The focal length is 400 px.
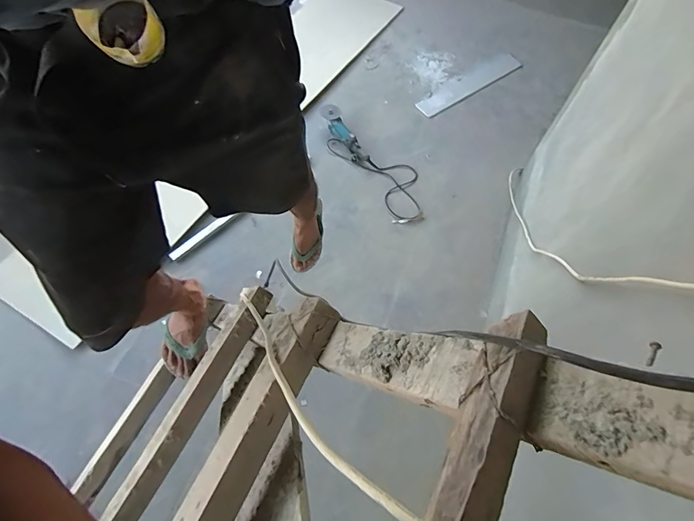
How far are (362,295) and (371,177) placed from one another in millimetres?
600

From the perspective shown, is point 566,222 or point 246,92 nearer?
point 246,92

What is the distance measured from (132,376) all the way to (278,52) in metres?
1.385

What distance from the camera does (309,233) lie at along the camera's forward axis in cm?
130.9

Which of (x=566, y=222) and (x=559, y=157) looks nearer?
(x=566, y=222)

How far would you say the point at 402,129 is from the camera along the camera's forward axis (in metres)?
1.997

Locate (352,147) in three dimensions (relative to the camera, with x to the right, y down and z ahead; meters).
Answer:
(0.033, -0.543, 1.890)

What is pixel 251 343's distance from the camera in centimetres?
86.6

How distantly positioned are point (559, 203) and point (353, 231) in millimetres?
821

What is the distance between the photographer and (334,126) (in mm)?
1912

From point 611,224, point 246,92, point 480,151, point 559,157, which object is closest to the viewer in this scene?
point 246,92

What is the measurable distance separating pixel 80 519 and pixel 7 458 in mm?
47

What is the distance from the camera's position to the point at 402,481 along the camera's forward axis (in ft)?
4.035

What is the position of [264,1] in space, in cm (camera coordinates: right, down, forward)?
(-9.1, -28.9, 44.2)

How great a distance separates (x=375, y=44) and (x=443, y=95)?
625 millimetres

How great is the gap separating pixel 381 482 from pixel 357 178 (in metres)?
1.211

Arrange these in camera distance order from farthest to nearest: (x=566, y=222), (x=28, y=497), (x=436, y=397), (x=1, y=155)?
(x=566, y=222), (x=1, y=155), (x=436, y=397), (x=28, y=497)

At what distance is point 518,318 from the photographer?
31.5cm

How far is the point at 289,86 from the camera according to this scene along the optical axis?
545mm

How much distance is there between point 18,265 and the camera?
5.477 ft

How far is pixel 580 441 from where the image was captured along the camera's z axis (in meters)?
0.260

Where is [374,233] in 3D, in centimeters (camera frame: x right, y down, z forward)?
(12.5, -12.1, 172.4)

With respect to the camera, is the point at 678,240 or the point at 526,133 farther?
the point at 526,133
